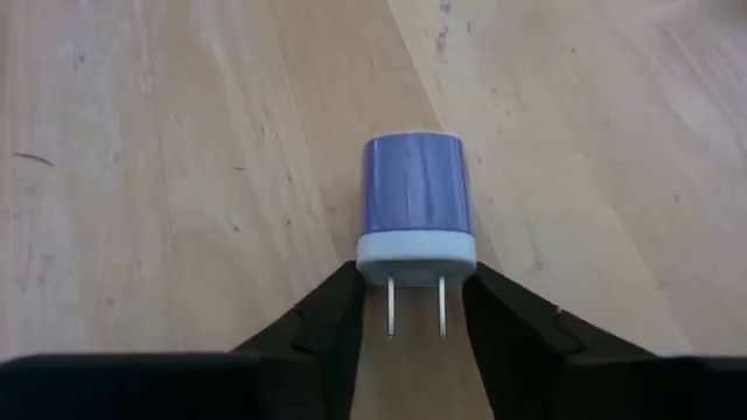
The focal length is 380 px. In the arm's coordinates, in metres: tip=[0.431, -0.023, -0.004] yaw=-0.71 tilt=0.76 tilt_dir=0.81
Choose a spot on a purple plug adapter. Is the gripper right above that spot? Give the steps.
Purple plug adapter: pixel (416, 210)
Spot straight below the gripper: (413, 274)
Offset right in the picture: about -0.004 m
Offset up in the picture: about 0.007 m
Picture right, in the arm's axes = (cos(yaw), sin(yaw)) = (cos(-0.71), sin(-0.71)) = (0.758, -0.652)
Picture up, in the arm's axes = (-sin(yaw), cos(yaw)) = (0.652, 0.758)
Move = offset right * picture right + offset up * picture up = -0.004 * (0.758, -0.652) + 0.007 * (0.652, 0.758) = (0.002, 0.008) m
Goal = tip + move = (0.431, -0.023) + (0.002, 0.008) = (0.433, -0.015) m
Distance to move = sqrt(0.002^2 + 0.008^2) = 0.008 m
Lined up (within 0.02 m)? 0.008 < 0.02, so yes
